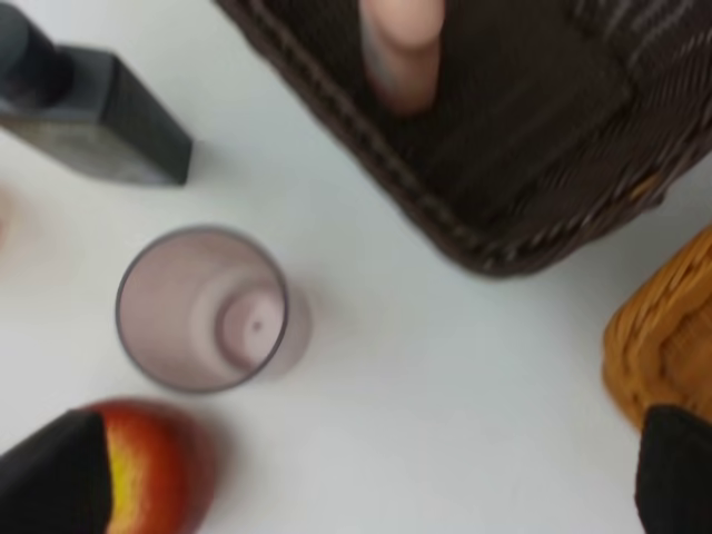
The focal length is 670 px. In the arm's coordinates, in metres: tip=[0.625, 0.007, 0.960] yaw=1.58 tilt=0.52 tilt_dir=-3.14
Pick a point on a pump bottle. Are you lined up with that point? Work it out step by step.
Pump bottle: pixel (95, 117)
Where the gripper would land: (365, 386)
Error right in the image ≈ -0.108 m
Error up in the image ≈ 0.113 m
Image right, in the arm's axes = (cos(yaw), sin(yaw)) = (cos(1.58), sin(1.58)) = (-0.009, 1.000)
Image up, in the arm's axes = (-sin(yaw), cos(yaw)) = (-1.000, -0.009)
Move = error right * image right + error up * image up = -0.108 * (-0.009, 1.000) + 0.113 * (-1.000, -0.009) = (-0.112, -0.109) m
Target = tip + move = (0.625, 0.007) + (-0.112, -0.109) = (0.513, -0.102) m
Length of the move = sqrt((-0.112)^2 + (-0.109)^2) = 0.156 m
Lined up (within 0.02 m)? 0.156 >= 0.02, so no
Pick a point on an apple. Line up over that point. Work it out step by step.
Apple: pixel (150, 468)
Where the gripper would land: (365, 386)
Error right in the image ≈ -0.093 m
Error up in the image ≈ -0.031 m
Image right, in the arm's axes = (cos(yaw), sin(yaw)) = (cos(1.58), sin(1.58)) = (-0.009, 1.000)
Image up, in the arm's axes = (-sin(yaw), cos(yaw)) = (-1.000, -0.009)
Move = error right * image right + error up * image up = -0.093 * (-0.009, 1.000) + (-0.031) * (-1.000, -0.009) = (0.032, -0.093) m
Target = tip + move = (0.625, 0.007) + (0.032, -0.093) = (0.657, -0.086) m
Length of the move = sqrt(0.032^2 + (-0.093)^2) = 0.098 m
Lined up before the move (within 0.02 m)? 0.098 >= 0.02, so no
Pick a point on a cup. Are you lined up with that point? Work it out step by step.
Cup: pixel (201, 310)
Where the gripper would land: (365, 386)
Error right in the image ≈ -0.084 m
Error up in the image ≈ 0.040 m
Image right, in the arm's axes = (cos(yaw), sin(yaw)) = (cos(1.58), sin(1.58)) = (-0.009, 1.000)
Image up, in the arm's axes = (-sin(yaw), cos(yaw)) = (-1.000, -0.009)
Move = error right * image right + error up * image up = -0.084 * (-0.009, 1.000) + 0.040 * (-1.000, -0.009) = (-0.039, -0.084) m
Target = tip + move = (0.625, 0.007) + (-0.039, -0.084) = (0.586, -0.077) m
Length of the move = sqrt((-0.039)^2 + (-0.084)^2) = 0.093 m
Lined up (within 0.02 m)? 0.093 >= 0.02, so no
